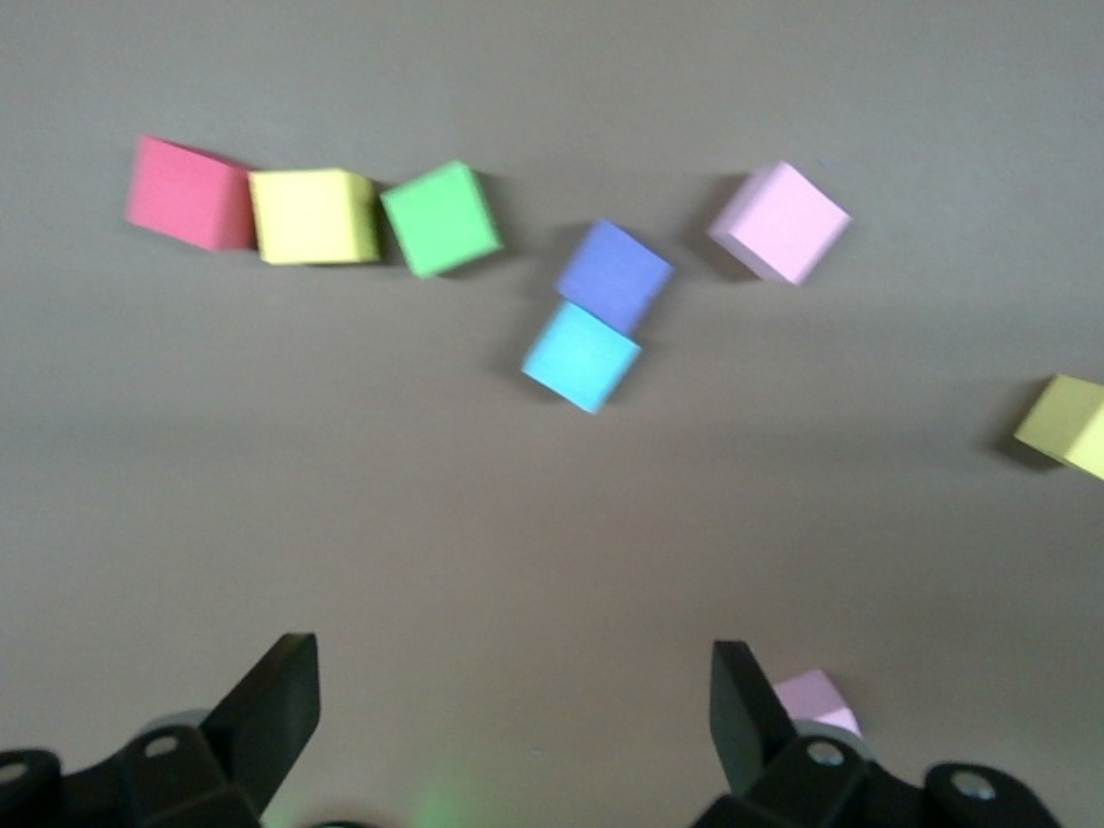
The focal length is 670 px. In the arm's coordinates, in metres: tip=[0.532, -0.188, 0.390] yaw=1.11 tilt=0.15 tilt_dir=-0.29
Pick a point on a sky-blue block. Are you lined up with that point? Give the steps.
Sky-blue block: at (580, 357)
Spot straight below the gripper: (532, 385)
Offset right in the image ≈ 0.035 m
Offset up in the image ≈ 0.030 m
Image right, in the arm's axes = (cos(yaw), sin(yaw)) = (cos(1.11), sin(1.11)) = (0.445, 0.896)
Image up, in the arm's axes = (-sin(yaw), cos(yaw)) = (-0.896, 0.445)
Move = offset right · image right + offset up · image up = 0.035 · (0.445, 0.896) + 0.030 · (-0.896, 0.445) = (-0.011, 0.045) m
New position = tip + move = (0.532, -0.188) + (-0.011, 0.045) = (0.521, -0.143) m
Length of the move = √((-0.011)² + 0.045²) = 0.046 m
Lined up (within 0.02 m)? 0.046 ≥ 0.02, so no
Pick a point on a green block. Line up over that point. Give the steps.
Green block: at (439, 214)
Spot straight below the gripper: (532, 385)
Offset right in the image ≈ -0.061 m
Offset up in the image ≈ 0.132 m
Image right, in the arm's axes = (cos(yaw), sin(yaw)) = (cos(1.11), sin(1.11)) = (0.445, 0.896)
Image up, in the arm's axes = (-sin(yaw), cos(yaw)) = (-0.896, 0.445)
Move = offset right · image right + offset up · image up = -0.061 · (0.445, 0.896) + 0.132 · (-0.896, 0.445) = (-0.145, 0.004) m
New position = tip + move = (0.532, -0.188) + (-0.145, 0.004) = (0.387, -0.184) m
Length of the move = √((-0.145)² + 0.004²) = 0.145 m
Lined up before moving (within 0.02 m)? 0.145 ≥ 0.02, so no
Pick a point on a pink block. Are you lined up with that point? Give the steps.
Pink block: at (190, 194)
Spot straight below the gripper: (532, 385)
Offset right in the image ≈ -0.229 m
Offset up in the image ≈ 0.148 m
Image right, in the arm's axes = (cos(yaw), sin(yaw)) = (cos(1.11), sin(1.11)) = (0.445, 0.896)
Image up, in the arm's axes = (-sin(yaw), cos(yaw)) = (-0.896, 0.445)
Move = offset right · image right + offset up · image up = -0.229 · (0.445, 0.896) + 0.148 · (-0.896, 0.445) = (-0.235, -0.139) m
New position = tip + move = (0.532, -0.188) + (-0.235, -0.139) = (0.297, -0.327) m
Length of the move = √((-0.235)² + (-0.139)²) = 0.273 m
Lined up (within 0.02 m)? 0.273 ≥ 0.02, so no
